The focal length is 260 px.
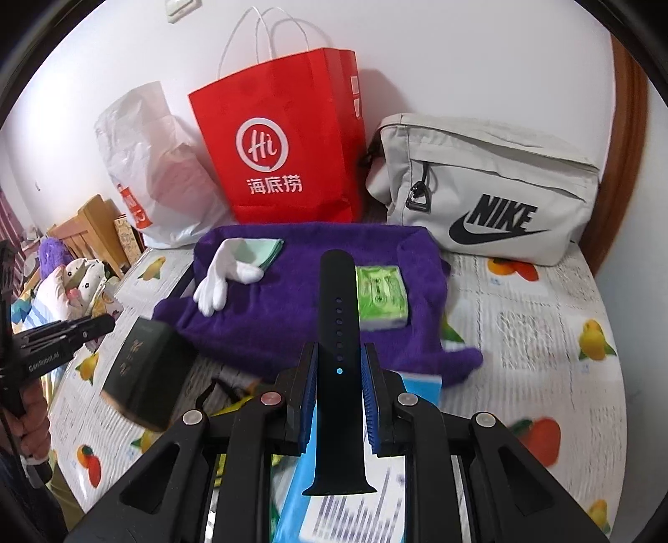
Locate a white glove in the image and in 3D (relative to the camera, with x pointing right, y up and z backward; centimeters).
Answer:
(221,276), at (-15.2, 1.0, -31.0)

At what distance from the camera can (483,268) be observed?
1.020 ft

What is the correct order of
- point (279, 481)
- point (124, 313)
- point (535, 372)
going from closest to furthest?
point (279, 481) < point (535, 372) < point (124, 313)

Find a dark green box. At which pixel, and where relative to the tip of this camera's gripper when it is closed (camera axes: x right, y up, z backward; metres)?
(144, 372), offset (-0.202, -0.054, -0.069)

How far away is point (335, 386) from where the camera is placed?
0.333 feet

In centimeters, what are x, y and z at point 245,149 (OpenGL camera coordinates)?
(-13.6, 19.5, -31.9)

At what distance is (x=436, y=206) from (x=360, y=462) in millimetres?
293

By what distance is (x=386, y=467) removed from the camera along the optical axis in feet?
0.43

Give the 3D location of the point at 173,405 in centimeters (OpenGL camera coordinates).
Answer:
(-19.1, -14.0, -22.8)

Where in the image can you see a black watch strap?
(338,318)

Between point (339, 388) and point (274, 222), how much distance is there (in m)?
0.36

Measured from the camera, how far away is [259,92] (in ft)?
0.82

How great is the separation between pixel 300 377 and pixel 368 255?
270 mm

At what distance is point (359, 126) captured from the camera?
1.075 ft

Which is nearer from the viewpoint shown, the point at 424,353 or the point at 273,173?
the point at 424,353

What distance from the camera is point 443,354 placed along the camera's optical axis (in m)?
0.20

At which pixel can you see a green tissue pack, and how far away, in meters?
(382, 297), 0.265 meters

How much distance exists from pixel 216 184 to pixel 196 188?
5.1cm

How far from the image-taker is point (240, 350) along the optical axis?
23.5 centimetres

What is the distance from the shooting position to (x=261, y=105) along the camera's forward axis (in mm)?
263

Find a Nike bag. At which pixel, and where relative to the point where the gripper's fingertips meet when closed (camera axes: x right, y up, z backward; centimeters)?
(493, 196), offset (18.4, 14.1, -12.7)

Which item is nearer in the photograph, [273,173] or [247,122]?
[247,122]
